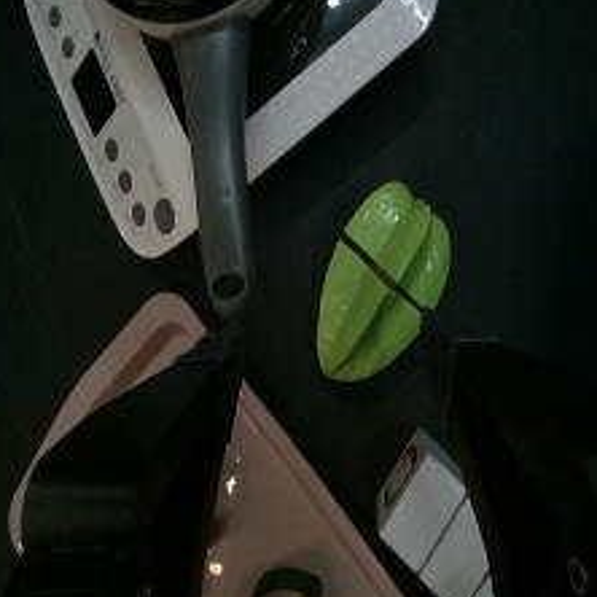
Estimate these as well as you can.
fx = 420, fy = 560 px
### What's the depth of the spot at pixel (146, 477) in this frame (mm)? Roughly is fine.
75 mm

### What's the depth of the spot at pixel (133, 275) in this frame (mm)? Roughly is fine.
238 mm

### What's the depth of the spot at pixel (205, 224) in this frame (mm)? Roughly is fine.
160 mm

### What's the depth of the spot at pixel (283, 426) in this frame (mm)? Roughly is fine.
225 mm

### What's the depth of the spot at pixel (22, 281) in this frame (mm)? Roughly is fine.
248 mm

